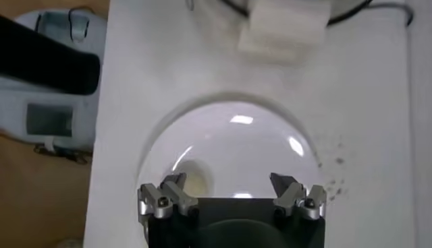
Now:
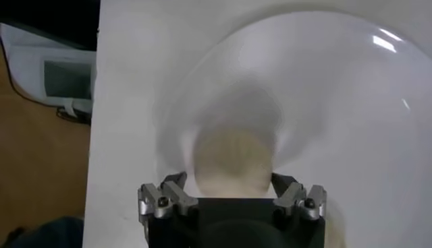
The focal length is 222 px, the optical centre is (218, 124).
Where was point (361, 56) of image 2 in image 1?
[260, 126]
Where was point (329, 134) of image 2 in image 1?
[245, 172]
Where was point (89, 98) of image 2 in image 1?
[69, 136]
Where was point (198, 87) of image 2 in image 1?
[163, 146]
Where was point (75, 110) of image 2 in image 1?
[55, 146]
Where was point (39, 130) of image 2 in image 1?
[11, 165]
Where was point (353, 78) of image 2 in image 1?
[257, 138]
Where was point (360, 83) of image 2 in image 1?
[261, 141]
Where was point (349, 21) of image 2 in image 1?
[250, 107]
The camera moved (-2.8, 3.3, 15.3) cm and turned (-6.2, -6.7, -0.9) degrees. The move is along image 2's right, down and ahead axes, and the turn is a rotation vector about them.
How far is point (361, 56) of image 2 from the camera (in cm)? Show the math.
Match in image 1: (260, 126)
Lens distortion: small
With the camera's turn undone = (260, 126) rotated by (6.2, 6.7, 0.9) degrees = (288, 102)
Disparity in x = 288 − 361 = -73 px
Pixels from centre = 288 − 218 = 70 px
Depth = (focal length × move right − pixels from centre × move ahead) ÷ disparity = (222 × (-2.8) − 70 × 15.3) ÷ (-73) = (-621.6 − 1071) ÷ (-73) = -1692.6 ÷ (-73) = 23.2 cm
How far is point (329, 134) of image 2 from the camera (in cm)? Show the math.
Match in image 1: (245, 172)
Lens distortion: small
With the camera's turn undone = (245, 172) rotated by (6.2, 6.7, 0.9) degrees = (271, 149)
Disparity in x = 271 − 329 = -58 px
Pixels from centre = 271 − 218 = 53 px
Depth = (focal length × move right − pixels from centre × move ahead) ÷ disparity = (222 × (-2.8) − 53 × 15.3) ÷ (-58) = (-621.6 − 810.9) ÷ (-58) = -1432.5 ÷ (-58) = 24.7 cm
